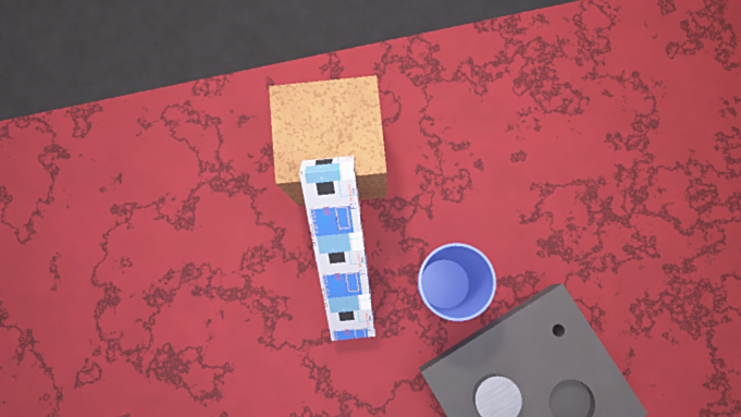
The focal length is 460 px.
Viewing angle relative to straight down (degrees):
11
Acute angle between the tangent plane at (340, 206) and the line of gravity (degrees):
51
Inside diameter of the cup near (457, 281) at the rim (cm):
7.4
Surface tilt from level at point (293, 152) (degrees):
0
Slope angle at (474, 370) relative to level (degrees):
0
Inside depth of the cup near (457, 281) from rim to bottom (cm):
10.8
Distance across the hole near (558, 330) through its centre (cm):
1.5
